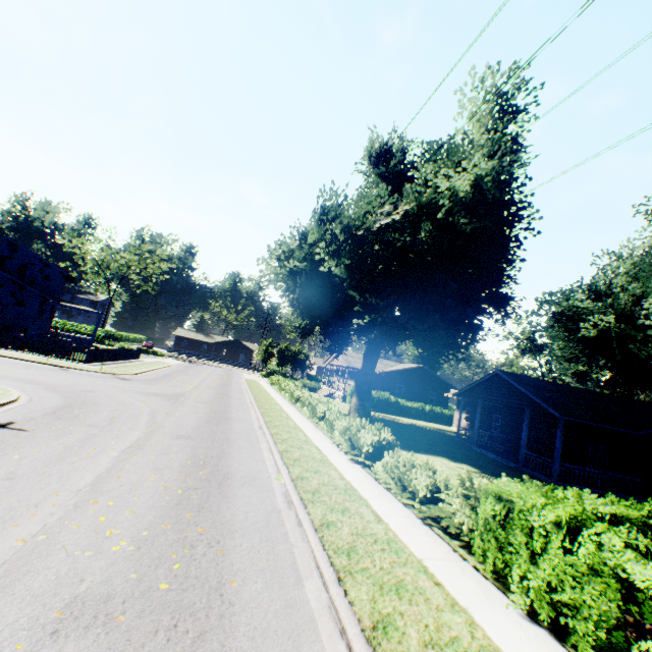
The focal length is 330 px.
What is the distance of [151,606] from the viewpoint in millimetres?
4008

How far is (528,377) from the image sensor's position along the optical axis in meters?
22.3

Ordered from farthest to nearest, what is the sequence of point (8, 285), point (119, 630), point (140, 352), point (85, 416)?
point (140, 352) > point (8, 285) > point (85, 416) > point (119, 630)

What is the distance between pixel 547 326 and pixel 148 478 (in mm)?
37717

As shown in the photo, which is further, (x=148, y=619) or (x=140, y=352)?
(x=140, y=352)

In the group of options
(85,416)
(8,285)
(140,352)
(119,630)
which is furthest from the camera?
(140,352)

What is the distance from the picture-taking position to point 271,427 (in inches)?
618

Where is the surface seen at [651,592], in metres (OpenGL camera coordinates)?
(3.96, -3.24, -3.97)

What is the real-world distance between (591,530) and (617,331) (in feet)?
104

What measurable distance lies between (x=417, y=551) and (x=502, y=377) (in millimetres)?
18996

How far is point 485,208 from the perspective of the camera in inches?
667

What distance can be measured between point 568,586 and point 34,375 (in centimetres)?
2170

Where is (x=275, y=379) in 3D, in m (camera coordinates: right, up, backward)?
(-6.22, -6.59, -40.19)

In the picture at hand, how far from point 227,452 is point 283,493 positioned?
10.4ft

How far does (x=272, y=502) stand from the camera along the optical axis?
7.70 metres

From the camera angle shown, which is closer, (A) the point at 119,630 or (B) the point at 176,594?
(A) the point at 119,630

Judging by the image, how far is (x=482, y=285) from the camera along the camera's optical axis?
82.3 feet

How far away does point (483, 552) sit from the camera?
6809mm

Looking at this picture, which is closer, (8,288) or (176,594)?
(176,594)

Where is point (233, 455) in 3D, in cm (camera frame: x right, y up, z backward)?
(-298, -420, -1053)

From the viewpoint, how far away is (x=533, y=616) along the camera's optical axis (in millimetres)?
5270

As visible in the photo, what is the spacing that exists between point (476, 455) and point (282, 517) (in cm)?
1801

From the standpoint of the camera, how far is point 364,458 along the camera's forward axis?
1277 cm
